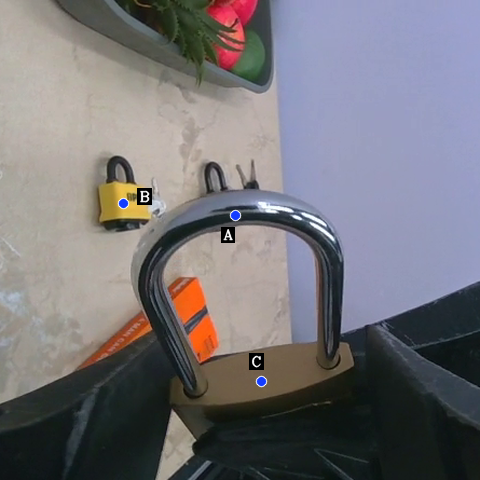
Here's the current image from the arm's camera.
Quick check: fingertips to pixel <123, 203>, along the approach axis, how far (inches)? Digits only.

8

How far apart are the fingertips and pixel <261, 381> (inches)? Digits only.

1

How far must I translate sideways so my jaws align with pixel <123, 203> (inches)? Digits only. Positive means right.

-6

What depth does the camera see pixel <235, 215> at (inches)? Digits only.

3

